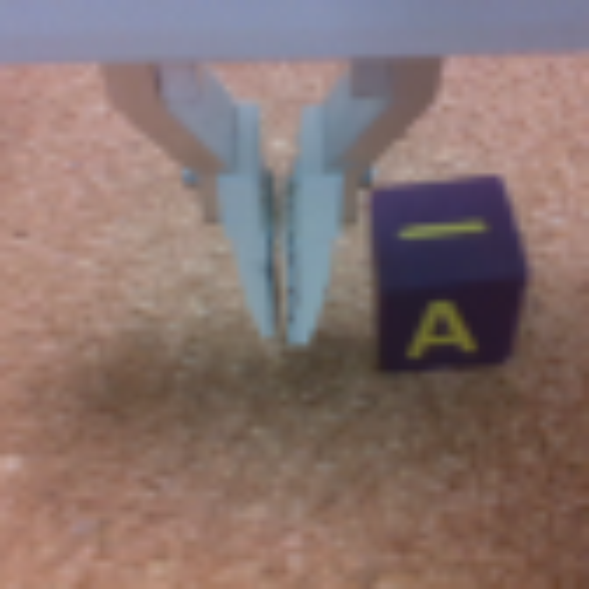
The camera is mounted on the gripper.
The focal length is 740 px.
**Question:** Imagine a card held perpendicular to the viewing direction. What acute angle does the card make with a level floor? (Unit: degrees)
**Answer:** Approx. 40 degrees

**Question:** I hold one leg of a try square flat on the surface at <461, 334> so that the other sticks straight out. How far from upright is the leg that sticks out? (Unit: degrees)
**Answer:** Approx. 88 degrees

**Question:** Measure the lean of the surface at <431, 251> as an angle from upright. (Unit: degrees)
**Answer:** Approx. 87 degrees

